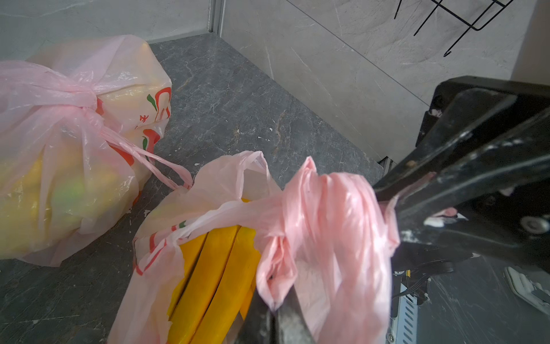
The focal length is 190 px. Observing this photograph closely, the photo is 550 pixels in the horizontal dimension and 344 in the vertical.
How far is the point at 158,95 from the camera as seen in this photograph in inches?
11.12

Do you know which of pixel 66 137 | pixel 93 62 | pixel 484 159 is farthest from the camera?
pixel 93 62

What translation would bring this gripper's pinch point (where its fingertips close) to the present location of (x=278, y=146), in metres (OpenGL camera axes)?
(0.009, 0.093, -0.380)

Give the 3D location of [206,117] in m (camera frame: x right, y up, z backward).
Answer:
(-0.156, 0.100, -0.440)

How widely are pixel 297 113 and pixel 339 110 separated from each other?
6.24 inches

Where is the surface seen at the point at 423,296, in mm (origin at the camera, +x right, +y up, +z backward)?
(306, -254, -394)

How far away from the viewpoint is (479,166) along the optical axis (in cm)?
6.9

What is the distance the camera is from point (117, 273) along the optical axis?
247 millimetres

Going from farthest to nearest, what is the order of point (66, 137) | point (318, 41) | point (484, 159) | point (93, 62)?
1. point (318, 41)
2. point (93, 62)
3. point (66, 137)
4. point (484, 159)

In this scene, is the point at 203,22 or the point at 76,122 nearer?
the point at 76,122

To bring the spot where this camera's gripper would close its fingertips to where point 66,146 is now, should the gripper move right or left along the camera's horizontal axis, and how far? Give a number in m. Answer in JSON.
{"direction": "left", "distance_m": 0.208}

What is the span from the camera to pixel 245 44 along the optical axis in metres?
0.68

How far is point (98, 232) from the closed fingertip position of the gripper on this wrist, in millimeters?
235

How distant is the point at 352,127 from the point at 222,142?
0.44 metres

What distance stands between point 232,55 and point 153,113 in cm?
43.1

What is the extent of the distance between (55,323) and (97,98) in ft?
0.78

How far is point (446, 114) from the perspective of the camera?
91 mm

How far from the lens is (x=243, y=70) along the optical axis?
595 mm

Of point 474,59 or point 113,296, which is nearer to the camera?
point 113,296

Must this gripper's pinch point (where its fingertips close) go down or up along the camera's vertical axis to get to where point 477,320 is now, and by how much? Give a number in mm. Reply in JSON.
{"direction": "down", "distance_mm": 263}

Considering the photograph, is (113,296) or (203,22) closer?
(113,296)

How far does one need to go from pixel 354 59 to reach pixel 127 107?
54.3 cm

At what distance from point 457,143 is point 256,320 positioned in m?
0.10

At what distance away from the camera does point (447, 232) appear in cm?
7.9

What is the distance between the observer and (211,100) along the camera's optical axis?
476 millimetres

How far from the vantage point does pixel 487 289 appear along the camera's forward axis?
471mm

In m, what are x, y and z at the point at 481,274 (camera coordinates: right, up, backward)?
(0.527, -0.264, -0.489)
